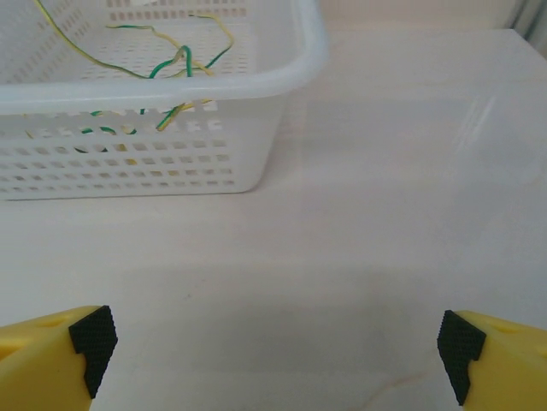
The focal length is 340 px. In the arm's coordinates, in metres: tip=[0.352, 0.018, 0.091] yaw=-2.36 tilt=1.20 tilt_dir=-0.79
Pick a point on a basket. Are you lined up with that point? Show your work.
Basket: pixel (282, 81)
Spot straight below the gripper: (276, 394)
Offset right in the picture ≈ 0.002 m
Offset up in the picture ≈ 0.088 m
Picture right, in the arm's axes = (cos(yaw), sin(yaw)) = (cos(-2.36), sin(-2.36)) = (-0.710, -0.704)
Picture up, in the arm's axes = (-sin(yaw), cos(yaw)) = (0.704, -0.710)
Move = offset right × picture right + offset up × picture up = 0.002 × (-0.710, -0.704) + 0.088 × (0.704, -0.710) = (0.061, -0.064) m
New position = tip + move = (0.352, 0.018) + (0.061, -0.064) = (0.413, -0.046) m
Distance to move = √(0.061² + (-0.064)²) = 0.088 m
Lined up (within 0.02 m)? 0.088 ≥ 0.02, so no
